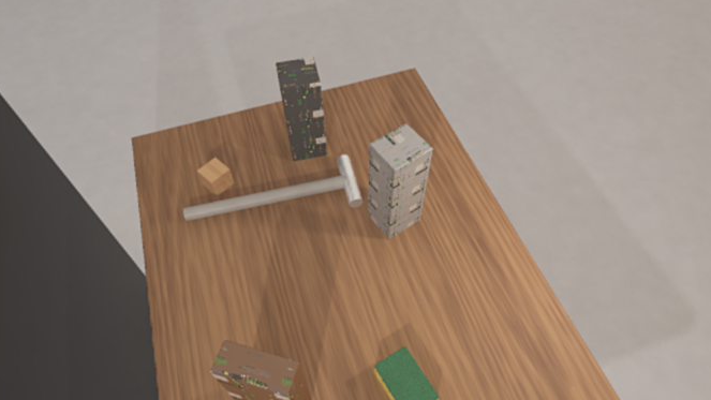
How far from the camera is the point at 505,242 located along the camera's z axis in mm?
905

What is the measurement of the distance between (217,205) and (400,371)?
0.44m

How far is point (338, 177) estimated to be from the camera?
0.96m

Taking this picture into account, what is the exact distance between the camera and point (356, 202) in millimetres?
937

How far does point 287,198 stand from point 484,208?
0.37 metres

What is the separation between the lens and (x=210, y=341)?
0.81 metres

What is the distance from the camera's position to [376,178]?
2.674 feet

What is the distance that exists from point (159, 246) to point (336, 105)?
0.47m

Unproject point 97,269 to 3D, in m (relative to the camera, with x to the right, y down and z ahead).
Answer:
(-0.586, 0.158, 1.128)

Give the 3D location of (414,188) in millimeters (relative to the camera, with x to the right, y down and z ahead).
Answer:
(97, -20, 823)

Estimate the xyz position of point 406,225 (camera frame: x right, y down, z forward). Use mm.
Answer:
(94, 47, 915)

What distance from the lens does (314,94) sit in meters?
0.88

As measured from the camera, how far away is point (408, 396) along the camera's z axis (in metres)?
0.72

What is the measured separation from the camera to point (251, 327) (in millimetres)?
820

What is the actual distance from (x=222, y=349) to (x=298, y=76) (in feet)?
1.57

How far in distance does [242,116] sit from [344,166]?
281 mm

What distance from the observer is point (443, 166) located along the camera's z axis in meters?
1.00

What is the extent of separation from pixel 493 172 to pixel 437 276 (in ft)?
3.59
